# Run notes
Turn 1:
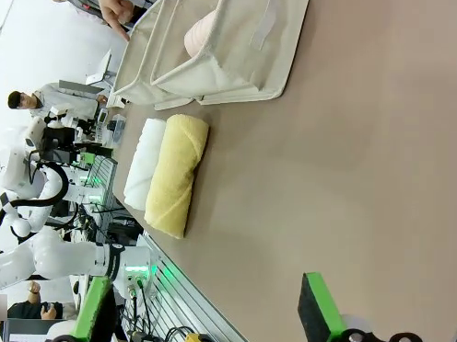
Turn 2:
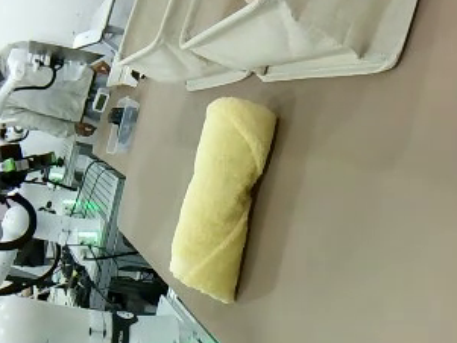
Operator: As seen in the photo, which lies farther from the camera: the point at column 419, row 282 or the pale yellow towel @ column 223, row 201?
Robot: The pale yellow towel @ column 223, row 201.
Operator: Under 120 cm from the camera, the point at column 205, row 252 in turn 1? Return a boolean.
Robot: True
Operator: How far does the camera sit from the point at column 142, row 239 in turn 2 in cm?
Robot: 102.5 cm.
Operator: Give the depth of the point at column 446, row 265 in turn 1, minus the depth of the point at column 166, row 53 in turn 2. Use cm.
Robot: -49.1 cm.
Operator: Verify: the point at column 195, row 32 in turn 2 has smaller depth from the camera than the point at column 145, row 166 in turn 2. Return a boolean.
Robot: True
